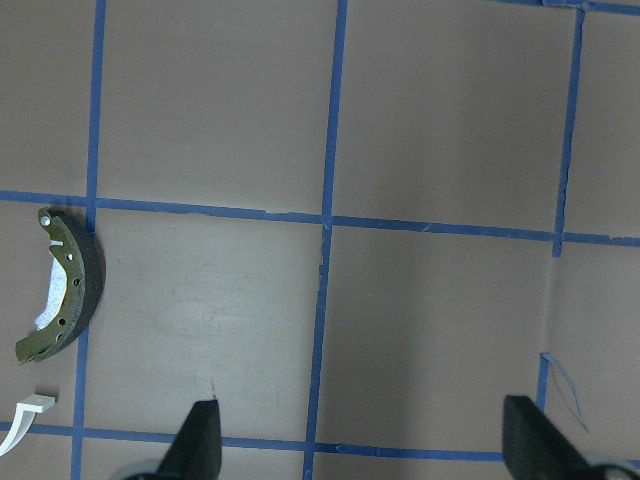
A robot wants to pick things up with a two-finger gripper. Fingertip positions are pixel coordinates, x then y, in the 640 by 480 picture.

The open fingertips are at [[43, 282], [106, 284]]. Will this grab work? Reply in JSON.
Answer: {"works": true}

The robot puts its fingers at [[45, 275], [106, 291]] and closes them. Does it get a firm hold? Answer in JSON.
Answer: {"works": true}

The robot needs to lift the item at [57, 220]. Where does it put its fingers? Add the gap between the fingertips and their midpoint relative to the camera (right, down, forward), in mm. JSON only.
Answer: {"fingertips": [[32, 281], [118, 293]], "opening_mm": 86, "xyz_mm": [-248, 46, 465]}

